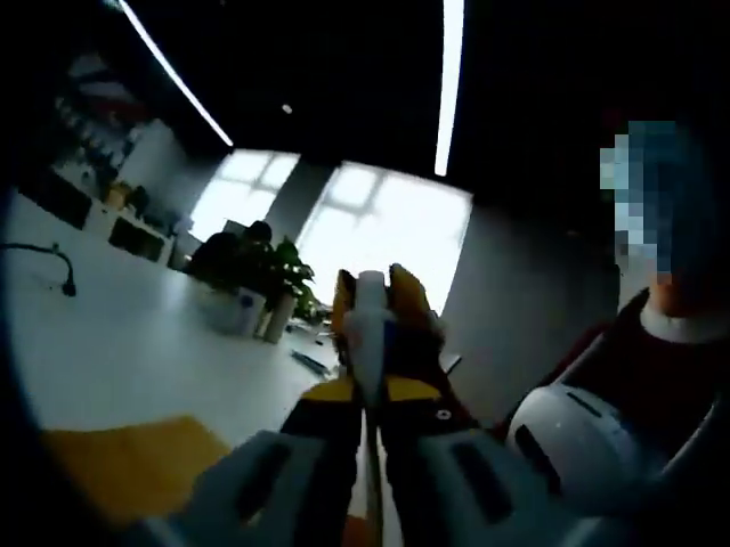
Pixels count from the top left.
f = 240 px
The spot at pixel (186, 149) vs the spot at pixel (395, 255), which is nearer the lens?
The spot at pixel (395, 255), I think.
What's the range from the camera to the spot at pixel (411, 173), in metres?
About 3.07 metres.
Which of the spot at pixel (234, 192) and the spot at pixel (291, 392) is the camera farther from?
Looks like the spot at pixel (234, 192).
What's the depth of the spot at pixel (288, 230) in this frame, in metres?
The camera is 3.07 metres from the spot at pixel (288, 230).
So how far away from us is the spot at pixel (568, 295) in this picture, in metres?
I'd estimate 2.05 metres.
how far between the spot at pixel (291, 392) and the spot at pixel (395, 255)
Use metres.
Around 2.44 metres.
If you measured straight from the spot at pixel (411, 173) to the spot at pixel (234, 192) with a ruler, what would you get, in metres?
Straight line: 2.98 metres.
